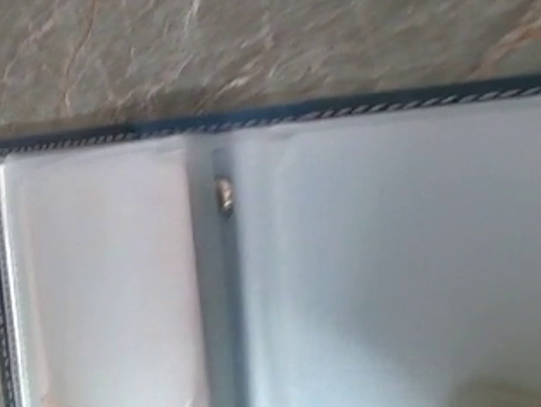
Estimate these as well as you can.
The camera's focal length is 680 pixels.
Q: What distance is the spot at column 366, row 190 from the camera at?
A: Around 11.1 cm.
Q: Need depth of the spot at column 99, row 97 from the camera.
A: Close to 15.6 cm.
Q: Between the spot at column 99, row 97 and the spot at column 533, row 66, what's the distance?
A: 9.6 cm or so.
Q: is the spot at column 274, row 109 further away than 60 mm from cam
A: yes
